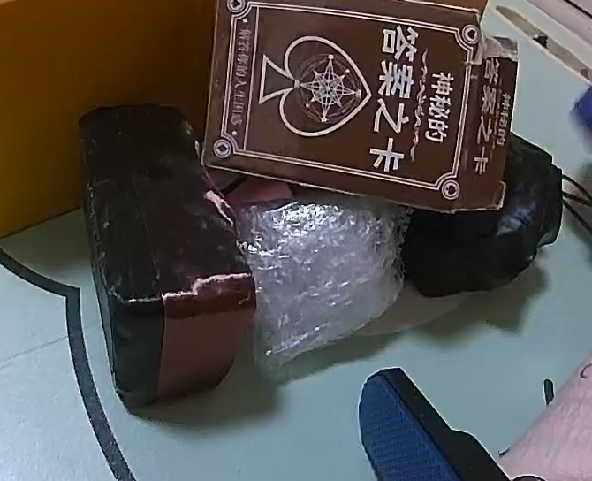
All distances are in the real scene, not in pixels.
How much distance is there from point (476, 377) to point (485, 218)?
0.132 ft

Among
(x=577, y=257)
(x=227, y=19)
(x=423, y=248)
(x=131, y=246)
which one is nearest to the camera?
(x=131, y=246)

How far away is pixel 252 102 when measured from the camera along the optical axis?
117 mm

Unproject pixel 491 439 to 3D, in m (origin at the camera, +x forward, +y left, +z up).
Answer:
(0.124, -0.051, -0.048)

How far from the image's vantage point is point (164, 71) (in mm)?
128

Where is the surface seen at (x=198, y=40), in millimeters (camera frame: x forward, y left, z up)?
(128, 23, 50)

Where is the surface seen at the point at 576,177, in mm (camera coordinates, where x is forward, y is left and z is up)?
(217, -126, 25)

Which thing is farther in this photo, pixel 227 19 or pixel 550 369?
pixel 550 369

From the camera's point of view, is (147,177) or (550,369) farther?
(550,369)

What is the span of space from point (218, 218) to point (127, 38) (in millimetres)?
49

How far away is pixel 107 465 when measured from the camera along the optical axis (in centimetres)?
10.0

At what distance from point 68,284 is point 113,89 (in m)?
0.05

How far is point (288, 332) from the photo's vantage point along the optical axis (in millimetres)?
113

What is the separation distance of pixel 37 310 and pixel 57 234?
2.5 cm

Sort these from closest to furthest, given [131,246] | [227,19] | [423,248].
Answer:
1. [131,246]
2. [227,19]
3. [423,248]

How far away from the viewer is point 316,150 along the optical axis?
11.7 cm

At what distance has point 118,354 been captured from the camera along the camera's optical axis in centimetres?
9.4

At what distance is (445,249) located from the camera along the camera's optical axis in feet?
0.45

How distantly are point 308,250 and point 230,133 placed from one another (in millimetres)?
31

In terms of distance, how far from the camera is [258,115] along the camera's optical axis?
0.386 ft

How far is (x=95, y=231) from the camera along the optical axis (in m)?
0.10

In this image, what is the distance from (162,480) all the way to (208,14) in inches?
4.21

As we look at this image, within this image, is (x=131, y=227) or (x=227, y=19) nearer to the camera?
(x=131, y=227)
